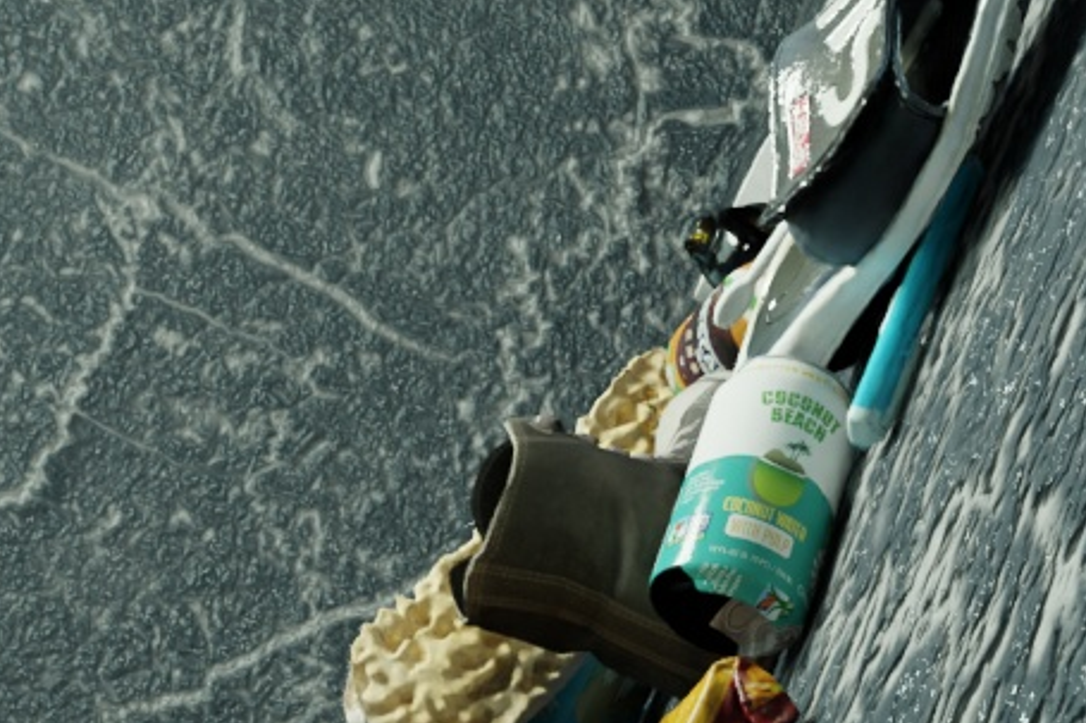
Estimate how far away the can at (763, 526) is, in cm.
76.7
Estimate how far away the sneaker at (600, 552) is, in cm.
88.2
